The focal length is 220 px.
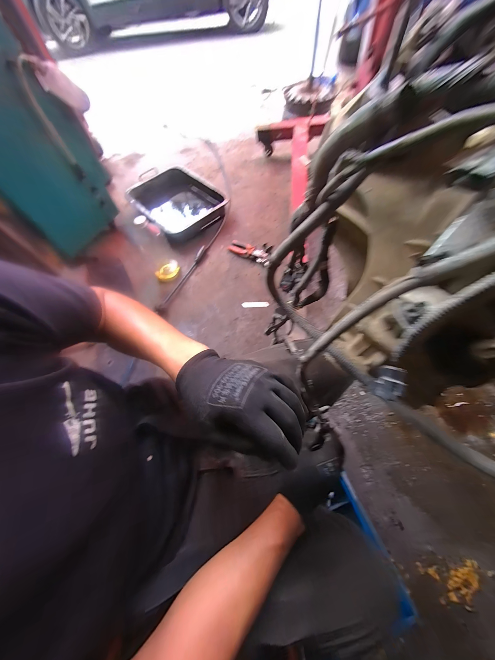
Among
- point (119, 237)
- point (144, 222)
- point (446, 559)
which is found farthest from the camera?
point (119, 237)

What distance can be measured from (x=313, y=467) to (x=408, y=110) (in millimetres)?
431

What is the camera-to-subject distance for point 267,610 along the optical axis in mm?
291

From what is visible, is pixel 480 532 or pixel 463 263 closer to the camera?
pixel 463 263

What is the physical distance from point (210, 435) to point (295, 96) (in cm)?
228.3

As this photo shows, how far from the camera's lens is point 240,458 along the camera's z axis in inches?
14.72

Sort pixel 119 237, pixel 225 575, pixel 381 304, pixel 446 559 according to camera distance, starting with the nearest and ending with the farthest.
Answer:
pixel 381 304
pixel 225 575
pixel 446 559
pixel 119 237

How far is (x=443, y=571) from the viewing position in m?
0.533

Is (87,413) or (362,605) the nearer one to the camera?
(87,413)

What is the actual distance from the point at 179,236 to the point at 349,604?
124.5 centimetres

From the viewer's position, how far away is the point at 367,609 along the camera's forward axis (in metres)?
0.340

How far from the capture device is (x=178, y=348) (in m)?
0.270

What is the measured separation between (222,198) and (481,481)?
1432mm

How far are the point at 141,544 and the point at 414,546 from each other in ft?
2.280

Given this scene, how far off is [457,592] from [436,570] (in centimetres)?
5.2

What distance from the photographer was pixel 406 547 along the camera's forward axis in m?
0.555

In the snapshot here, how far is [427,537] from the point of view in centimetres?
55.9

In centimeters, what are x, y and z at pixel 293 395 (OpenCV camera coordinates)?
(5.0, 7.1, 23.3)

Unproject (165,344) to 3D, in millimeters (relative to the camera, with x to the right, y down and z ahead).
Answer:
(-107, 19, 280)

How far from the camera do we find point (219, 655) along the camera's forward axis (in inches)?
9.05

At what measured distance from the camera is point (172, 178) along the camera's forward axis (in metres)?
1.196

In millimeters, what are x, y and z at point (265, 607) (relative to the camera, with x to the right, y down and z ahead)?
(24, 376, 291)

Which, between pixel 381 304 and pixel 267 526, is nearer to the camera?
pixel 381 304
